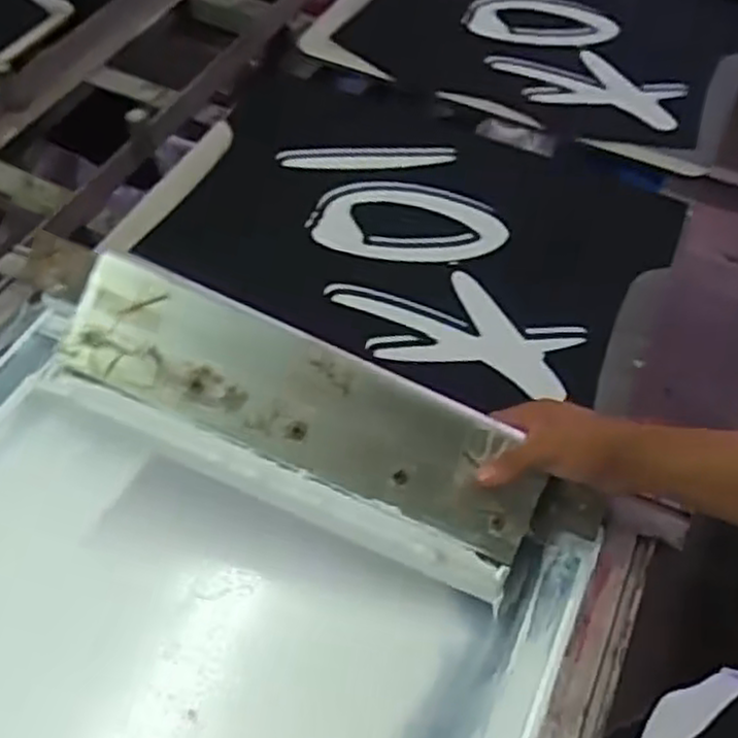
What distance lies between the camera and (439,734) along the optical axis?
1.697ft

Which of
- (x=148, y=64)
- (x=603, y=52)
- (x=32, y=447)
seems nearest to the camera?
(x=32, y=447)

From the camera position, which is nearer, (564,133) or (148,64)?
(564,133)

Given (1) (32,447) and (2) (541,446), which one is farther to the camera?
(1) (32,447)

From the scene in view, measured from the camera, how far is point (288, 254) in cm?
80.4

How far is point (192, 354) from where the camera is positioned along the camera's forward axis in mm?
546

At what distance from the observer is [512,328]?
0.761m

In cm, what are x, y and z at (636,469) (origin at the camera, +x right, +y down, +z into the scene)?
(17.9, 6.7, 51.1)

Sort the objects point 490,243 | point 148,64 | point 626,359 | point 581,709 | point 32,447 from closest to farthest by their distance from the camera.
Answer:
point 581,709 < point 32,447 < point 626,359 < point 490,243 < point 148,64

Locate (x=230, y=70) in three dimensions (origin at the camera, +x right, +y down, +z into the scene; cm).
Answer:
(-24.3, -52.2, 133.5)

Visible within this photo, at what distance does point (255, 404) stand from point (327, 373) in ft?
0.183

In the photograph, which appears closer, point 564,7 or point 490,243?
point 490,243

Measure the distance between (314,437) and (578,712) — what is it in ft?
0.839

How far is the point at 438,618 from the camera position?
56.6 centimetres

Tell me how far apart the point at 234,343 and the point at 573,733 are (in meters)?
0.348

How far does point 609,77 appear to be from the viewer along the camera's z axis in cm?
104.8

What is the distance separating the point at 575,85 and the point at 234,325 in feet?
2.290

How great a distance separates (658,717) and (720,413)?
1.397m

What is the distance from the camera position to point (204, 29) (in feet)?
4.043

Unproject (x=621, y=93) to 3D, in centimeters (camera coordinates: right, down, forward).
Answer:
(33.5, -36.7, 101.6)

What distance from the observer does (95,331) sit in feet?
1.772

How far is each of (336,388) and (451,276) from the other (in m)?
0.291

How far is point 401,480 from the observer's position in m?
0.545
